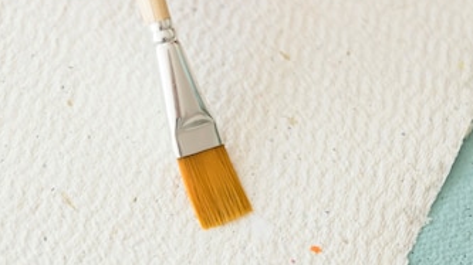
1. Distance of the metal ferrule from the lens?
368mm.
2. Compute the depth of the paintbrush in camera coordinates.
363mm.
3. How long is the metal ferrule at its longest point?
41mm.
